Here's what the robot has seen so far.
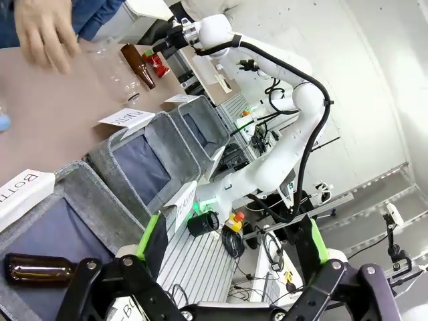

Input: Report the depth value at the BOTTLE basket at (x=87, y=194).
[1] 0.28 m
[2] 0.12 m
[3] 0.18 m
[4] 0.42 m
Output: [4] 0.42 m
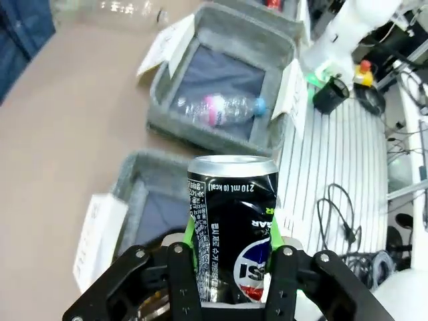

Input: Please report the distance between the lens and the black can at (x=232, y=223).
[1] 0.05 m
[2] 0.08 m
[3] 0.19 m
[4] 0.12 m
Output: [4] 0.12 m
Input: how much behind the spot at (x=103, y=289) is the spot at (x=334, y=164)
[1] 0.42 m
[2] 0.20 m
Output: [1] 0.42 m
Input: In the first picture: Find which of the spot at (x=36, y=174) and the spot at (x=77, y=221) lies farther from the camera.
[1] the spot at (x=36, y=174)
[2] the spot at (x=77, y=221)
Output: [2] the spot at (x=77, y=221)
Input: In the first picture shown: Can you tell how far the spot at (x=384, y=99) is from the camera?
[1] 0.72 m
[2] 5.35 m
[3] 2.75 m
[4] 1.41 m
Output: [3] 2.75 m
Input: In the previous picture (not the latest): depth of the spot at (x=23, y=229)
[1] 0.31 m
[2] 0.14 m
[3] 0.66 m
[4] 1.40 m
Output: [1] 0.31 m
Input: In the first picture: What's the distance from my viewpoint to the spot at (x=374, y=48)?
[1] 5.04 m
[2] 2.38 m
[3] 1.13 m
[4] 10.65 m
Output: [2] 2.38 m
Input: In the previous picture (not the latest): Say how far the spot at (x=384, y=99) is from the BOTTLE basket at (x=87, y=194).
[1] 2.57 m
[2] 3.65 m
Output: [2] 3.65 m
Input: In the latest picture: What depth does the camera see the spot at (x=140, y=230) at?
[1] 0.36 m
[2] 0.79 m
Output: [1] 0.36 m
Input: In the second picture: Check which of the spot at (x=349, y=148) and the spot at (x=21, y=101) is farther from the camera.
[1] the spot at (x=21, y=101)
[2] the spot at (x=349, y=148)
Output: [2] the spot at (x=349, y=148)
